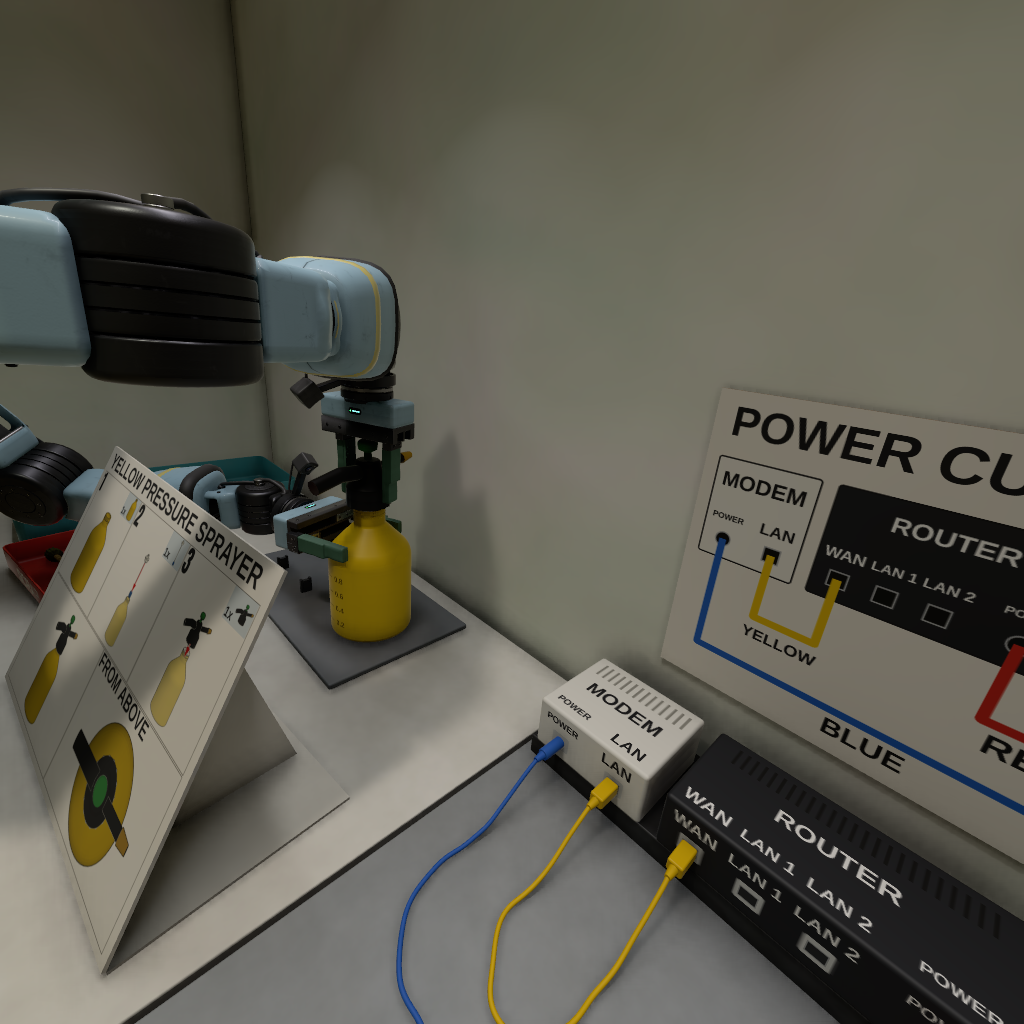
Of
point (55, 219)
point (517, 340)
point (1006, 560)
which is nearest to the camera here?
point (55, 219)

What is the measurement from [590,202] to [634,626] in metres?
0.470

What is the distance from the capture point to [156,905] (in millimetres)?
383

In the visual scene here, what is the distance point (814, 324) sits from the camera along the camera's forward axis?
39.7cm

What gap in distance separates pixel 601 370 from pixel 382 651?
46.5 centimetres

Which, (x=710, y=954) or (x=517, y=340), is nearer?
(x=710, y=954)

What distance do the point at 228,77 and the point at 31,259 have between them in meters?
1.221

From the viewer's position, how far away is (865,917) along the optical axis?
0.343 metres

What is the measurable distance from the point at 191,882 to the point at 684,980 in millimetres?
392

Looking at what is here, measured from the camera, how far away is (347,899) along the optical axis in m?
0.400

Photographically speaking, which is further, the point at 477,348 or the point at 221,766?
the point at 477,348

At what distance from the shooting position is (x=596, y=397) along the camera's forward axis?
0.562 meters

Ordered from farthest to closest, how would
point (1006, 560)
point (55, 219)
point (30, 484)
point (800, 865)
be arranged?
point (30, 484), point (800, 865), point (1006, 560), point (55, 219)

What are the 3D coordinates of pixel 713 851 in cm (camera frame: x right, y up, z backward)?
(16.3, -27.4, -39.9)

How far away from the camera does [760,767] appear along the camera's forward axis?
457 mm

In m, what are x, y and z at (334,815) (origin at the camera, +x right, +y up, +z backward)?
(-0.167, -0.285, -0.465)

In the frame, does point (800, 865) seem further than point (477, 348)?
No

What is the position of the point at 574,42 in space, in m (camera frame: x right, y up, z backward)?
(0.063, 0.473, -0.499)

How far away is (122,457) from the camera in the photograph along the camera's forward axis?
57.9 centimetres

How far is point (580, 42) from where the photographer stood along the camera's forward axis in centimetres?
49.4

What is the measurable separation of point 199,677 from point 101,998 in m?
0.210

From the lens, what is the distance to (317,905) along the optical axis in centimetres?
39.5

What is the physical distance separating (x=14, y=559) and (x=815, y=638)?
3.571 ft
